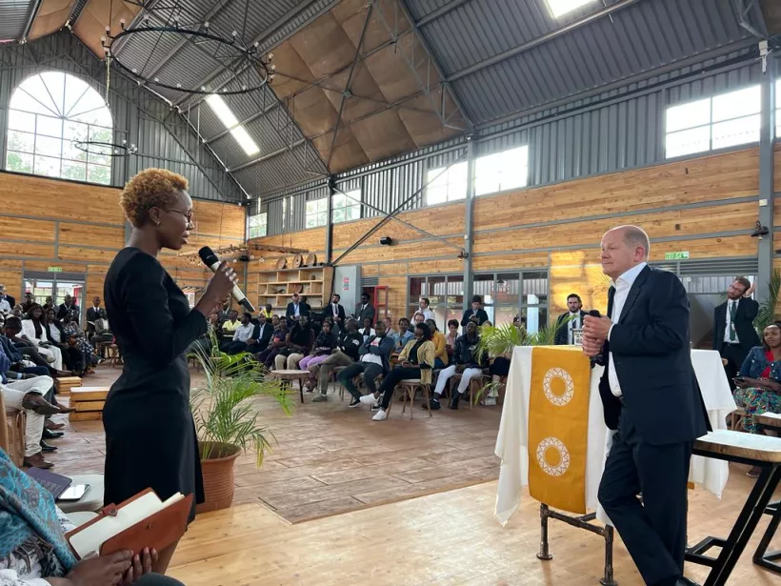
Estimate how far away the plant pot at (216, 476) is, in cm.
316.6
